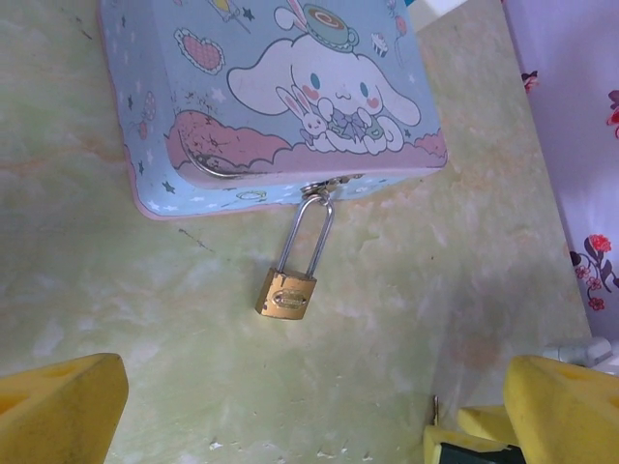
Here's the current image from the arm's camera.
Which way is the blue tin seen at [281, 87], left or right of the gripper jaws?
left

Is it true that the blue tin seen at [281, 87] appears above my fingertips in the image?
Yep

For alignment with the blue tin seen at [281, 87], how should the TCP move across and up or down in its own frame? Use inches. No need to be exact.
1 left, 2 up

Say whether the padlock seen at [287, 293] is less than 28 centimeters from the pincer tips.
Yep

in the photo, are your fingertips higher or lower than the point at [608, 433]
Higher

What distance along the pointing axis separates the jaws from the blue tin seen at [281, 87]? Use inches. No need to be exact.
4

